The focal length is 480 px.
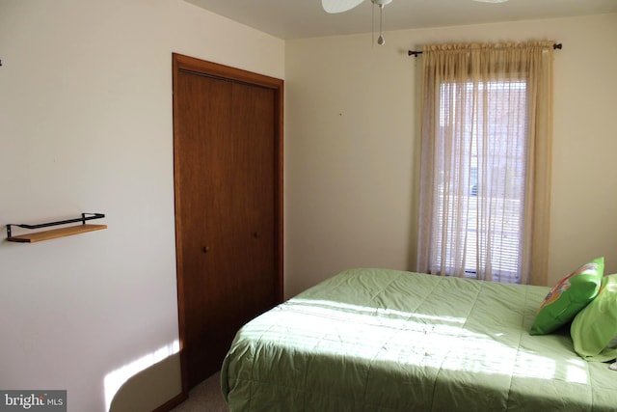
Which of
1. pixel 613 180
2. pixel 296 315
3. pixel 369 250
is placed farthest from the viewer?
pixel 369 250

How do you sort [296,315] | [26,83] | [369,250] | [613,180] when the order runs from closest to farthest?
[26,83] < [296,315] < [613,180] < [369,250]

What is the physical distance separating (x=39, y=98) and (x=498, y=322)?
2.35m

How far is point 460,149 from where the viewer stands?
135 inches

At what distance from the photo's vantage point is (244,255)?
3.70 metres

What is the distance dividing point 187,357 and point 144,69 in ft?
5.88

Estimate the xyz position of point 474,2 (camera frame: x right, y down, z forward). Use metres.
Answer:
(1.00, -1.22, 2.88)

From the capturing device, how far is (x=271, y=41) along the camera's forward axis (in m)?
3.79

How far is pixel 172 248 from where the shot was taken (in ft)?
9.50

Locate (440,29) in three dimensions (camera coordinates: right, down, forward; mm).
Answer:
(954, -1279, 3480)

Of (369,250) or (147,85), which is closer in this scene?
(147,85)

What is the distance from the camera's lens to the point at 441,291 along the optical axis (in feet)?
9.27

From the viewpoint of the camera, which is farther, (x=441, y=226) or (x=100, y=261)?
(x=441, y=226)

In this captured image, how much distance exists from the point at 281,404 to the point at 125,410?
3.54 ft

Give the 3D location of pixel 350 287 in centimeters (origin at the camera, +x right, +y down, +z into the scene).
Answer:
(25, 49, 291)

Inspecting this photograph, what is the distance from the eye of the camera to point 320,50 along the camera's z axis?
3857 millimetres

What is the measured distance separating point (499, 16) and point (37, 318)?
3208 mm

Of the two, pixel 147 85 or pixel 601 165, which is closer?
pixel 147 85

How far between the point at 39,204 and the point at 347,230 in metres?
2.37

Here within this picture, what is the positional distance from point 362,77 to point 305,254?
1.52 metres

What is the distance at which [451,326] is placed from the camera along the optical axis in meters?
2.30

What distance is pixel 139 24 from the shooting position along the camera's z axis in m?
2.58

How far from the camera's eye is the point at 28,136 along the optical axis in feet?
6.70
